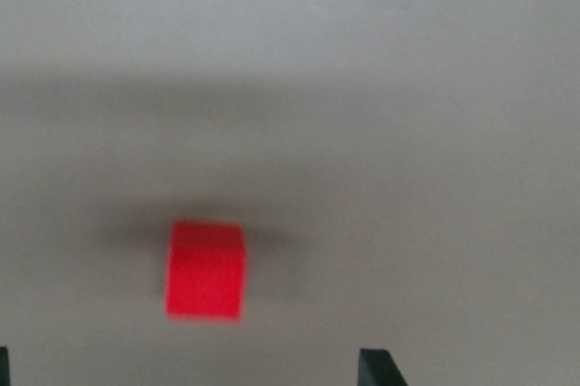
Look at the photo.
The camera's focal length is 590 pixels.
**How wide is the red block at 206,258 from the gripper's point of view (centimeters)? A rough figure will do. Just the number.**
5

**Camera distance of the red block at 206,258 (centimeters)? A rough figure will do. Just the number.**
37

